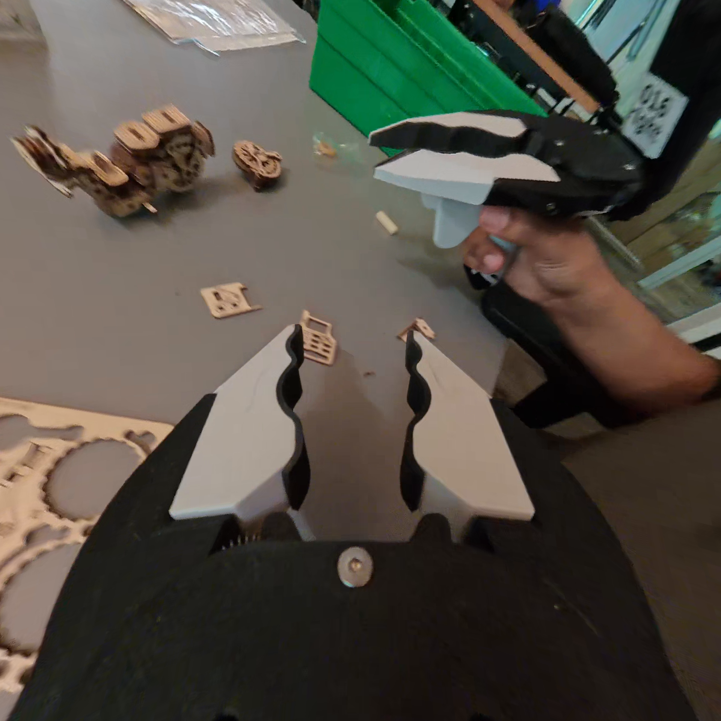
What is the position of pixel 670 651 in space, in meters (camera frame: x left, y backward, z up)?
(-0.142, -0.139, -0.134)

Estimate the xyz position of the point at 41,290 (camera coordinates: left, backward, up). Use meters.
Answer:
(0.166, -0.157, 0.037)

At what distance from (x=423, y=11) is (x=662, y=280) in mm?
3899

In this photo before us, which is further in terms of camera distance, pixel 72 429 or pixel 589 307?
pixel 589 307

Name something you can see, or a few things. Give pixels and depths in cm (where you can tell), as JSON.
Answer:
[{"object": "squarish plate", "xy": [226, 299], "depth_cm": 19.9}, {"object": "grey table", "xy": [117, 253], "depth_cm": 18.3}, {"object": "small scrap", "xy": [419, 328]}, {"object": "short wooden peg", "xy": [386, 223], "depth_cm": 31.1}, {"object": "green crate", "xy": [390, 66], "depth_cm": 32.2}]

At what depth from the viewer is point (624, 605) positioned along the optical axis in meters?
0.049

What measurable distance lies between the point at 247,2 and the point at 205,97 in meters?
0.260

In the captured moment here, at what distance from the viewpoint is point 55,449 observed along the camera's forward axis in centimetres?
13.1

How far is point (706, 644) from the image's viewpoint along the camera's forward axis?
0.135 meters

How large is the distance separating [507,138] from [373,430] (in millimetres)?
205

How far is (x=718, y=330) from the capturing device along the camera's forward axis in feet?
6.679

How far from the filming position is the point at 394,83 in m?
0.332

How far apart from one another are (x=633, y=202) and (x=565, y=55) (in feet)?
4.681

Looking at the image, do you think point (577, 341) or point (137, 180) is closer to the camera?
point (137, 180)

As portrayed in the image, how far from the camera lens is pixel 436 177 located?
0.166 m

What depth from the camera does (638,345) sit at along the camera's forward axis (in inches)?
10.37

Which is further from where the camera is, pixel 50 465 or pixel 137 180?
pixel 137 180

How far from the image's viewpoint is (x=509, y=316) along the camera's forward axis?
31.2cm
